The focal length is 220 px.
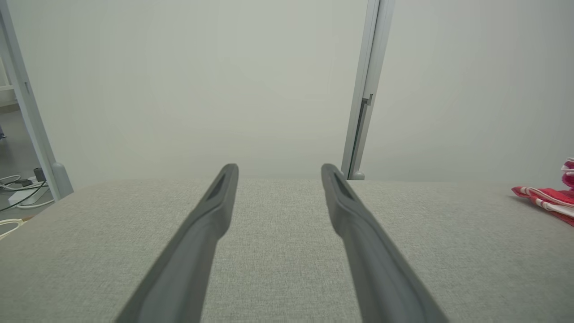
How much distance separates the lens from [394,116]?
697mm

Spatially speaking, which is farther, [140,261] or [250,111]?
[250,111]

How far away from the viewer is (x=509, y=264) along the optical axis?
0.257m

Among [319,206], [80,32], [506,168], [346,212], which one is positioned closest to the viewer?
[346,212]

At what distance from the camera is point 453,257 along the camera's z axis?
0.265m

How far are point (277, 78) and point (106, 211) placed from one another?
19.92 inches

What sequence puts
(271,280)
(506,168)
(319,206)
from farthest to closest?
(506,168), (319,206), (271,280)

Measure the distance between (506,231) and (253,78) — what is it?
24.95 inches

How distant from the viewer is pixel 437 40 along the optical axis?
1.987ft

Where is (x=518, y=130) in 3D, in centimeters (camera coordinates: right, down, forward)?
(79.3, -8.6, 72.0)

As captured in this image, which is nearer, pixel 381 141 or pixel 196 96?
pixel 196 96

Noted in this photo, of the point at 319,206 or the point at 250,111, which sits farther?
the point at 250,111

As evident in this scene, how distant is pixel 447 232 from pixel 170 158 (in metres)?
0.765

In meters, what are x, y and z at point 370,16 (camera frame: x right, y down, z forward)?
(0.226, -0.372, 0.583)

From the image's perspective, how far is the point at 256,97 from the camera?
26.20 inches

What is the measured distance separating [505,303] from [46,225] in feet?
1.924

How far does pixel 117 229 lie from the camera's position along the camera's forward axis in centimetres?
29.9

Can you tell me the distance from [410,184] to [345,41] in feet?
1.359

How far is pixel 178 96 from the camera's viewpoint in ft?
2.165

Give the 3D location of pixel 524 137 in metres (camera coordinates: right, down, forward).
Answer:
(0.828, -0.062, 0.732)

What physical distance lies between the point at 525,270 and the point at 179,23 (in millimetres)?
828

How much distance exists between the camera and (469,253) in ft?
0.891

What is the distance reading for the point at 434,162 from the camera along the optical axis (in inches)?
30.17
